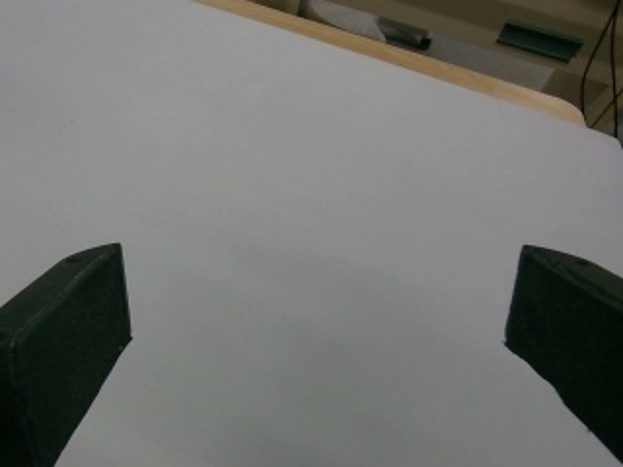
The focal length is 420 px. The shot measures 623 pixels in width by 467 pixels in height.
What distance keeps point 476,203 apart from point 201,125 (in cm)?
17.6

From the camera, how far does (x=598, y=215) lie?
0.281 meters

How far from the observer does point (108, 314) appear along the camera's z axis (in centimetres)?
8.0

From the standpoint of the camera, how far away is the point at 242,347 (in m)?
0.168

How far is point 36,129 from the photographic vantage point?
23.2 centimetres

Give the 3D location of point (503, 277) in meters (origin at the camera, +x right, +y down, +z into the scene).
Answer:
(0.098, 0.023, 0.225)

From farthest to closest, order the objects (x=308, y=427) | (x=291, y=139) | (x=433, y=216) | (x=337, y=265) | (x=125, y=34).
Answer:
(x=125, y=34), (x=291, y=139), (x=433, y=216), (x=337, y=265), (x=308, y=427)

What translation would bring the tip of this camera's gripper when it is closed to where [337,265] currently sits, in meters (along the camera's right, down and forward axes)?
(0.012, 0.009, 0.095)

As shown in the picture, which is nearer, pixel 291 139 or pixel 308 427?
pixel 308 427

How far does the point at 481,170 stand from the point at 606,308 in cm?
23.2

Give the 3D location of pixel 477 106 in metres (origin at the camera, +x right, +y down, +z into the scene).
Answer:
(0.134, -0.104, 0.354)

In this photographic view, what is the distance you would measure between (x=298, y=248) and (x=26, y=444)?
0.519 ft

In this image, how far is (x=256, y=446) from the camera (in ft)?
0.474

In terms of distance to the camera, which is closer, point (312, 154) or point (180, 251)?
point (180, 251)

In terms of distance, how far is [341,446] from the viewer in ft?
0.495

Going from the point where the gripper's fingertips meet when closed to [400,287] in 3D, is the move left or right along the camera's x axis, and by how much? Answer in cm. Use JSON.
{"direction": "right", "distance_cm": 4.2}

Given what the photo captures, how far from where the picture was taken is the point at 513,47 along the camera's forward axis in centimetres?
119.4

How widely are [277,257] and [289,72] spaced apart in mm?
190

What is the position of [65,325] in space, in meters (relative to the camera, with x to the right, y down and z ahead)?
(-0.041, 0.015, 0.067)

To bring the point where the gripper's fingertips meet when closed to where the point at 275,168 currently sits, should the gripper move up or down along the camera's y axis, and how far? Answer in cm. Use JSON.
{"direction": "up", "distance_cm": 4.5}

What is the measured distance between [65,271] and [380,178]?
21.2 centimetres

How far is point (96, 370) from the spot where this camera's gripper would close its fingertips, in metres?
0.058

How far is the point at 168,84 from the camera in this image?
0.289 m

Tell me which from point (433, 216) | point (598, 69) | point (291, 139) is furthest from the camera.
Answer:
point (598, 69)

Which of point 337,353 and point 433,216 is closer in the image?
point 337,353

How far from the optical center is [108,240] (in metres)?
0.190

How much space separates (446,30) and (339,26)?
21.03 inches
